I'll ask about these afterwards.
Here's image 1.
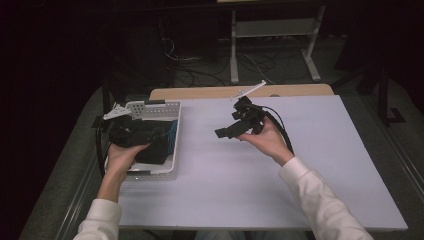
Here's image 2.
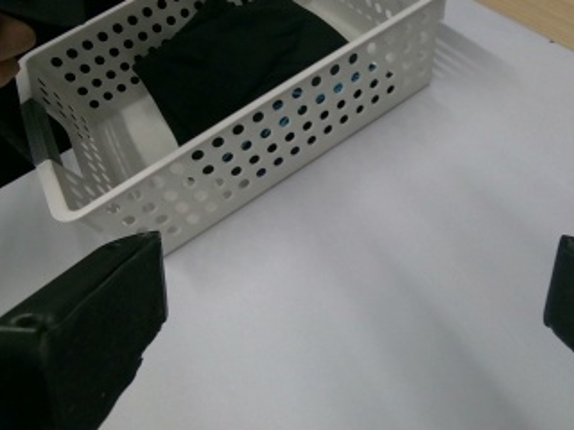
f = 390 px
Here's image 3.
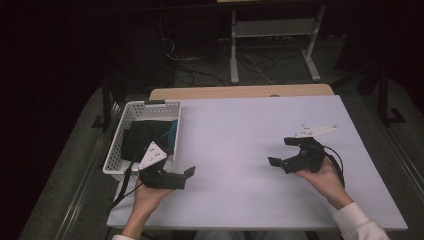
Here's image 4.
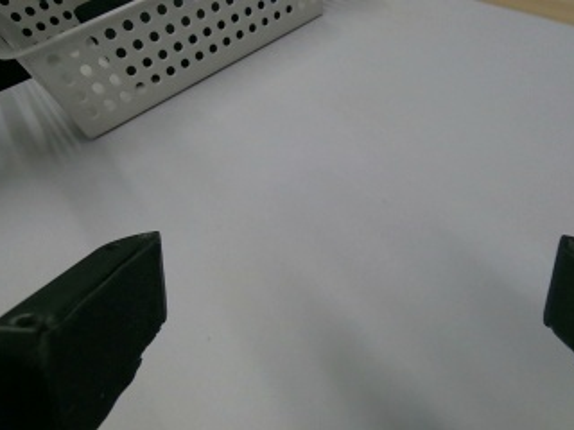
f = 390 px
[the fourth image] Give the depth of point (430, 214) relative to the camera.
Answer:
Approximately 21.9 cm
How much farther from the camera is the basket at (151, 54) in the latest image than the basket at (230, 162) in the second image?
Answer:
6.7 cm
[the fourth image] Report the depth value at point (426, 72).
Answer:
Approximately 30.5 cm
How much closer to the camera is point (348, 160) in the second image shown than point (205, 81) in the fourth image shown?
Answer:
7.0 cm
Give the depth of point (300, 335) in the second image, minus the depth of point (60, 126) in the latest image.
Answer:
-13.2 cm
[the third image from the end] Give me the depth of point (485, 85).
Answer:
Approximately 30.0 cm
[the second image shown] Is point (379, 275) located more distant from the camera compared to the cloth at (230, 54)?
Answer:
Nope
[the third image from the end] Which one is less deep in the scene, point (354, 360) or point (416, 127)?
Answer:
Point (354, 360)
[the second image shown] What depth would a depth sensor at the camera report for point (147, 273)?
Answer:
Approximately 8.3 cm
